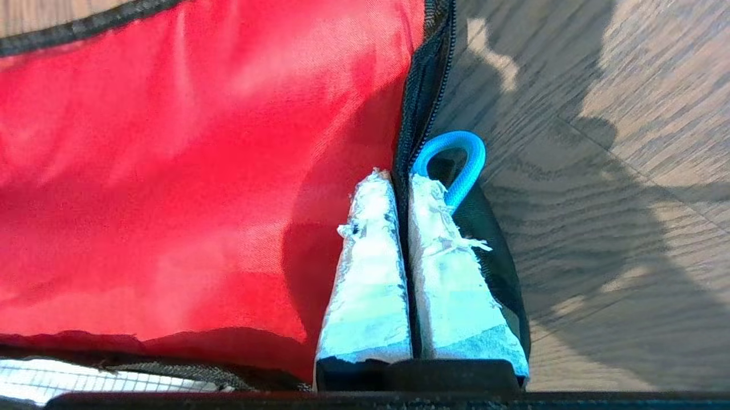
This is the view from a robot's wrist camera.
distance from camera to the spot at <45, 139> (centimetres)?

Somewhere near 20.6 centimetres.

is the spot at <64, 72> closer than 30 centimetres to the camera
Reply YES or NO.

YES.

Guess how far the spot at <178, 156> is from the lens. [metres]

The depth is 0.199 metres.

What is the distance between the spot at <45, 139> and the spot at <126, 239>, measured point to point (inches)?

2.7 inches or so.

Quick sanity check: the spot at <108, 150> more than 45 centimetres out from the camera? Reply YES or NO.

NO.

